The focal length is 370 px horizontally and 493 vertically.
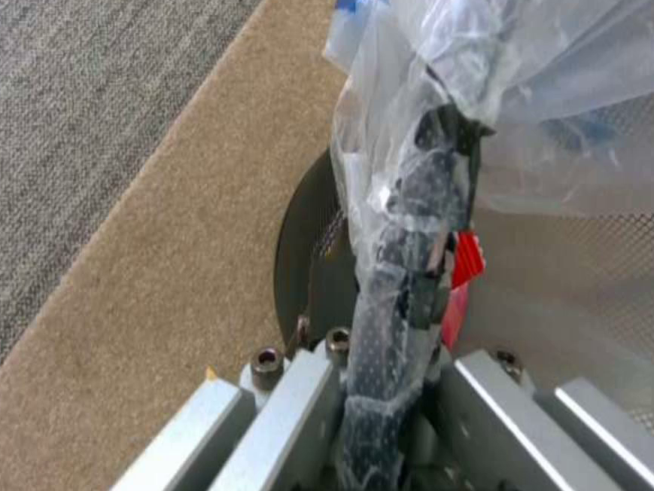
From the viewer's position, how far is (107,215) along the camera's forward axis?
361 millimetres

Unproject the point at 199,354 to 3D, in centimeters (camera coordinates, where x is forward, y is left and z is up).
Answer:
(33.5, 11.7, -7.5)

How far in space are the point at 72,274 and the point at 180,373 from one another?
125 mm

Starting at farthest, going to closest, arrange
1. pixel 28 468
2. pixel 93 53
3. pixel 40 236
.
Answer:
pixel 93 53 → pixel 40 236 → pixel 28 468

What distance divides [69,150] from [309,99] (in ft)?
0.816

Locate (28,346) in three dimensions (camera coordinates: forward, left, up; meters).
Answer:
(0.324, 0.267, -0.068)

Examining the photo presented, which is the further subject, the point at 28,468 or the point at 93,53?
the point at 93,53

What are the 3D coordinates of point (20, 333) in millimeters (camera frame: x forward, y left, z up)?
(331, 280, -61)

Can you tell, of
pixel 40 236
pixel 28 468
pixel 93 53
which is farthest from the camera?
pixel 93 53

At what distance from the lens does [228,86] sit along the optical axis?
0.392 m

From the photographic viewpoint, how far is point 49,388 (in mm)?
319

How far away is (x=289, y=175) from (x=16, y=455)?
30.2cm

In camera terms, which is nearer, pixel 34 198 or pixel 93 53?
pixel 34 198

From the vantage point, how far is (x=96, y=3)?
406mm

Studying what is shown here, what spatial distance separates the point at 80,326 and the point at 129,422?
81 millimetres

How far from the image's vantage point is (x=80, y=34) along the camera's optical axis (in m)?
0.397

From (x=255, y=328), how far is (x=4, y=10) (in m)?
0.377

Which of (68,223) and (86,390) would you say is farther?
(68,223)

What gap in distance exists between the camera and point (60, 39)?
0.393m

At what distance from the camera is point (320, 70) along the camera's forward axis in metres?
0.407

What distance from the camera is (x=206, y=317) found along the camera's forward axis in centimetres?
34.3

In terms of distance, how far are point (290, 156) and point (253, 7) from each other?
14.6 centimetres

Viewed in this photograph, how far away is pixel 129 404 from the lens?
32.2 cm
